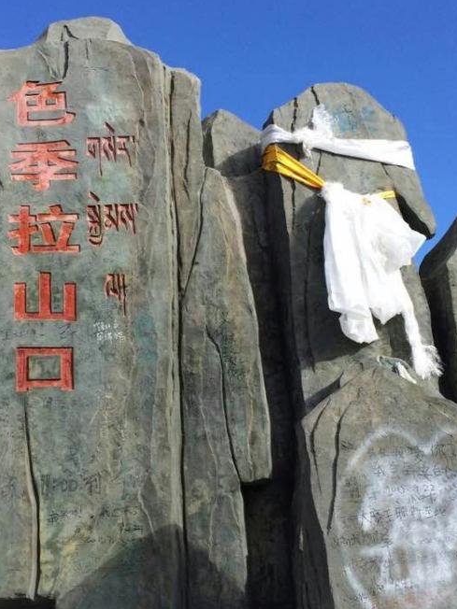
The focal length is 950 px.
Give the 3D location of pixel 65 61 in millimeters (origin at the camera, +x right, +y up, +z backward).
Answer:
(-1034, 1545, -6063)

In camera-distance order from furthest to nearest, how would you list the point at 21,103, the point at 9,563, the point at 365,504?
the point at 21,103, the point at 9,563, the point at 365,504

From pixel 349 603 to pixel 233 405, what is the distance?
2.05 meters

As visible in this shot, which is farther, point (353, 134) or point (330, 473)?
point (353, 134)

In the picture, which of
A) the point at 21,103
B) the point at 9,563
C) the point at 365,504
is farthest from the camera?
the point at 21,103

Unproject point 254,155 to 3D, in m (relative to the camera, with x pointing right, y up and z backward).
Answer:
(0.18, 1.03, -6.62)

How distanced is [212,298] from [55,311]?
950mm

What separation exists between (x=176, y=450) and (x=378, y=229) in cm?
182

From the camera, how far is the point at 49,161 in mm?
5829

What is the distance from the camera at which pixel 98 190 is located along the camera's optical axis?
5.77m

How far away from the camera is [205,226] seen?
19.5 feet

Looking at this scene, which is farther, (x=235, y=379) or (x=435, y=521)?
(x=235, y=379)

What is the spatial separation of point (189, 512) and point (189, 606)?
52 centimetres

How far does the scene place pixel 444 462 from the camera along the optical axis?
3920 millimetres

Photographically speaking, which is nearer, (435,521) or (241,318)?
(435,521)

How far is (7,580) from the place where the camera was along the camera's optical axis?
16.4 ft

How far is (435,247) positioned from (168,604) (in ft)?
9.94

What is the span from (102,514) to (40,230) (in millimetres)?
1731

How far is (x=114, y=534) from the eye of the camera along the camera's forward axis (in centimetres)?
511

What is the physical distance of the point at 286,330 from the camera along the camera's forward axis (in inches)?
233

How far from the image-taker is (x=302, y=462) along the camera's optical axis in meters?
4.11

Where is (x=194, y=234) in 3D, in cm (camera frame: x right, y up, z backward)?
(-21, 43, -594)

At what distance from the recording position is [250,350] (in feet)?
18.7
